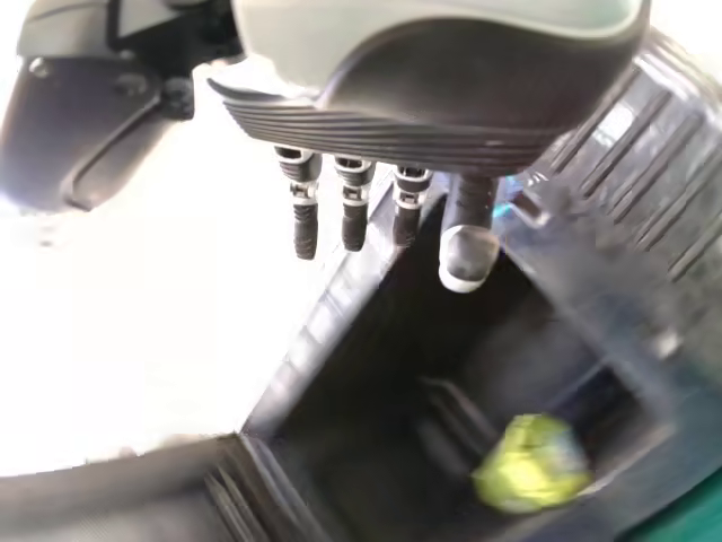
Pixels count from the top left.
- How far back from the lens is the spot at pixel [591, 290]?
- 7.3 inches
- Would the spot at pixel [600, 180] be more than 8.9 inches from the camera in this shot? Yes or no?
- no
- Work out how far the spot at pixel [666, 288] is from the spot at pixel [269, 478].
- 14.3 inches
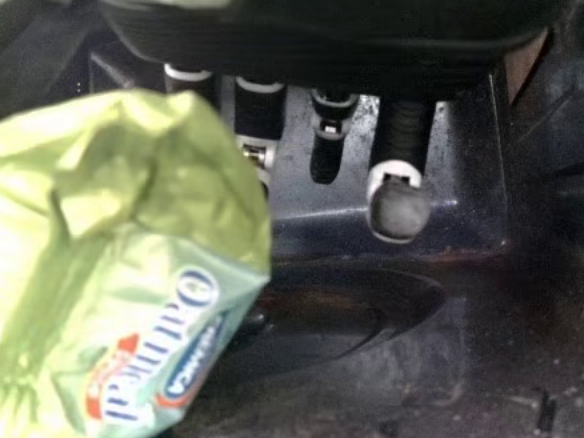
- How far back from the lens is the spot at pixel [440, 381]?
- 3.3 inches
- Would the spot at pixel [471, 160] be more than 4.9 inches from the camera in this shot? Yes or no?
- yes
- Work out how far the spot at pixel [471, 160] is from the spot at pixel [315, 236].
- 4.0 inches
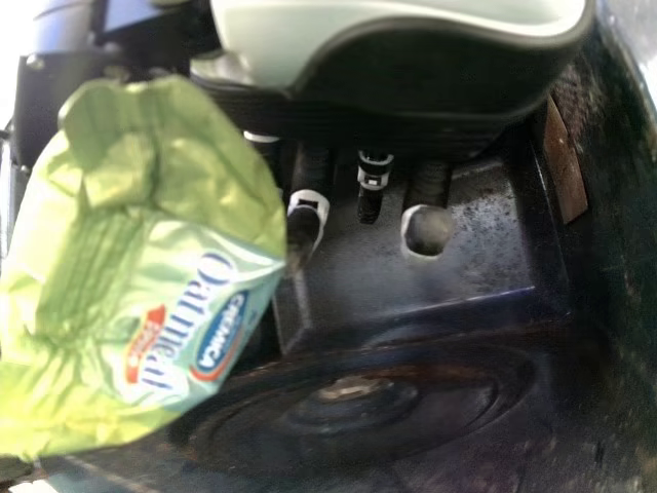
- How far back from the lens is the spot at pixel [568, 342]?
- 7.8 inches
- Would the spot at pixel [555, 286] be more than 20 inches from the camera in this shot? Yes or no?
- no
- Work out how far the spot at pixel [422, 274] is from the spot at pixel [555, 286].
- 4.6 inches
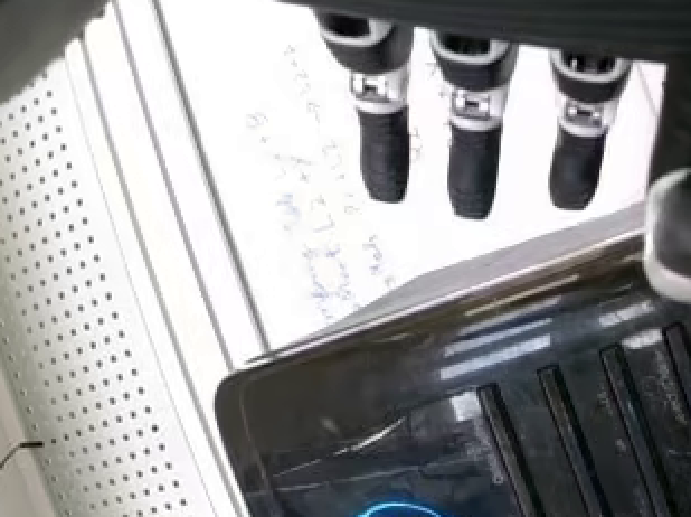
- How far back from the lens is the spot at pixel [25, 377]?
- 36.1 inches
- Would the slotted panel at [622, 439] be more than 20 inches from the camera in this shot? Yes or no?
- no
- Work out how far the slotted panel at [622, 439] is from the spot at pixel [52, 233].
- 30.5 inches
